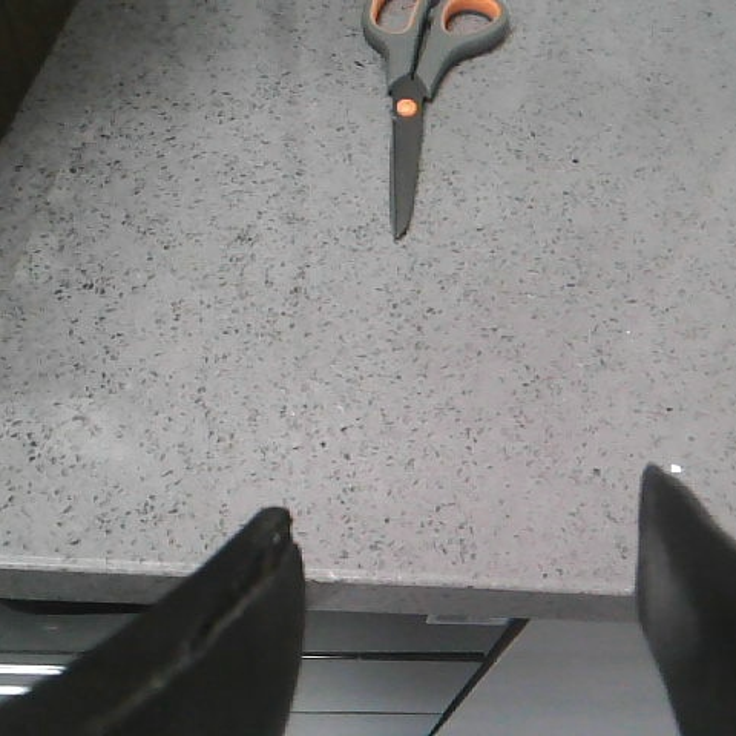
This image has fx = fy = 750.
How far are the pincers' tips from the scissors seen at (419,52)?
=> From the end effector fingertips to the scissors seen at (419,52) it is 0.345 metres.
